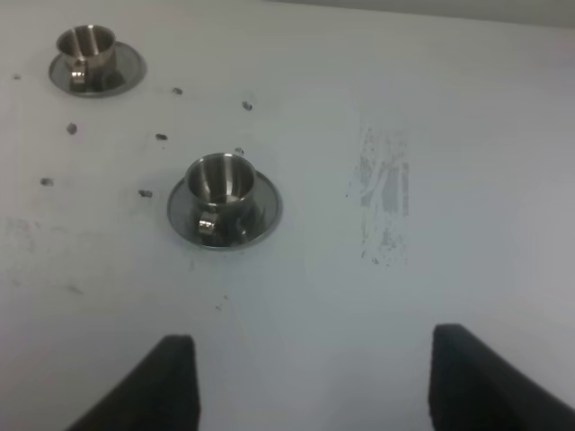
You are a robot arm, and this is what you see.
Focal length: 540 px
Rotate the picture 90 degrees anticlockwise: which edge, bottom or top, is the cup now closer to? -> Bottom
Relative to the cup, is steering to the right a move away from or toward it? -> Away from
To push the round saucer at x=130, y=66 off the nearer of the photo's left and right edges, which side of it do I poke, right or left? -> Right
